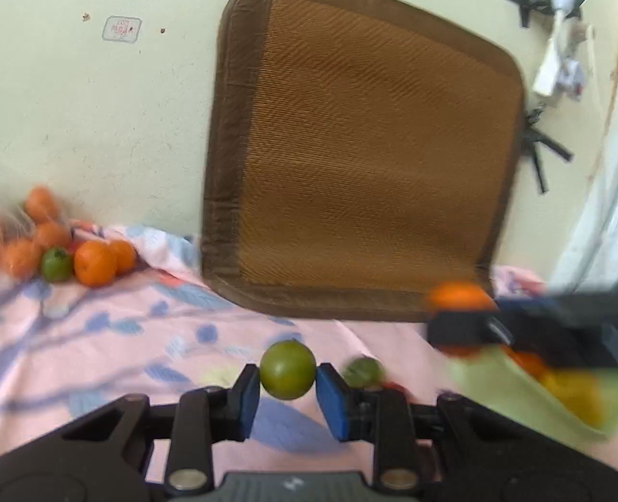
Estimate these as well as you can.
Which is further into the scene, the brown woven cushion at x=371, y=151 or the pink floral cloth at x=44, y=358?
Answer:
the brown woven cushion
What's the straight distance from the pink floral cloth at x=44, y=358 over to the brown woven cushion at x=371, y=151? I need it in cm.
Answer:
about 33.7 centimetres
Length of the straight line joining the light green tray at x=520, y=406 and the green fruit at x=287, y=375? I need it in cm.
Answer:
about 16.8 centimetres
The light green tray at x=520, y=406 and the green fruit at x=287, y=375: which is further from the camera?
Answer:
the light green tray
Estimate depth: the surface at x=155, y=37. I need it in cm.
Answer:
about 26.2 centimetres
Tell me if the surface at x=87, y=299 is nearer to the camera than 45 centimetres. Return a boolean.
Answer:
true
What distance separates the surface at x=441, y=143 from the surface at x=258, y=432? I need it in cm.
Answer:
about 34.8 centimetres
